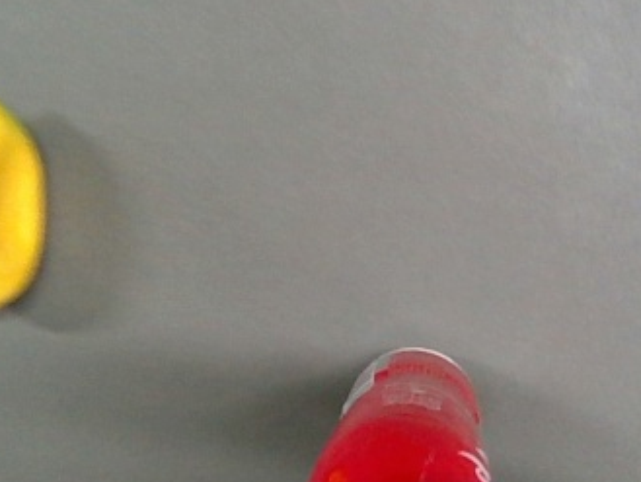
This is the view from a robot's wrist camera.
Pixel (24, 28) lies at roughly thirty-four centimetres from the camera.
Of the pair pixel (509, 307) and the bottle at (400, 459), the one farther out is pixel (509, 307).
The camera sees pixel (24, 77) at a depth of thirty-four centimetres.
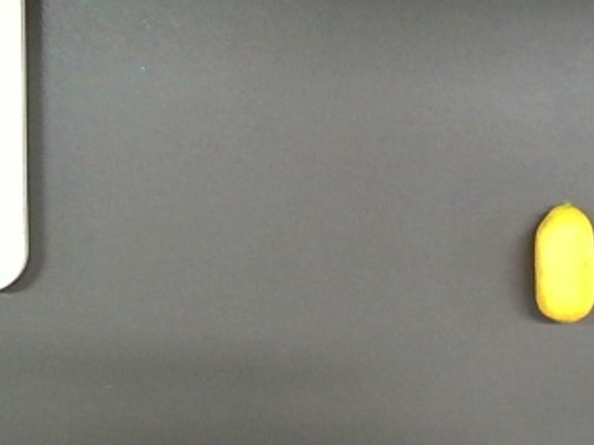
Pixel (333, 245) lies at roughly fifty-eight centimetres from the camera.
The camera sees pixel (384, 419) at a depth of fifty-eight centimetres.
